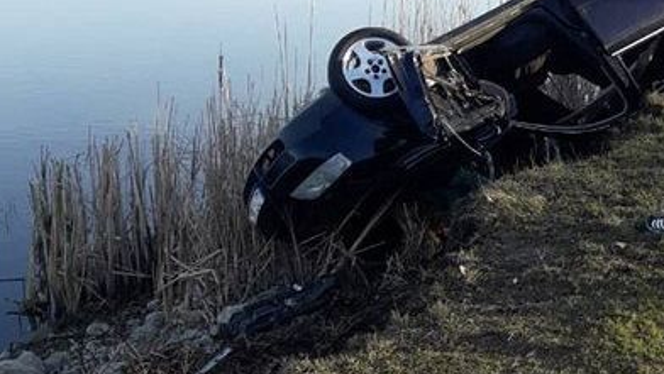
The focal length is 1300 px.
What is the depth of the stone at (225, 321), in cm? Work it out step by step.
Endpoints: (238, 304), (211, 334)
True size: about 19.4 cm
Size in pixels = sqrt((238 - 211)^2 + (334 - 304)^2) = 40 px
Distance = focal length * true size / size in pixels = 1300 * 19.4 / 40 = 630.5 cm
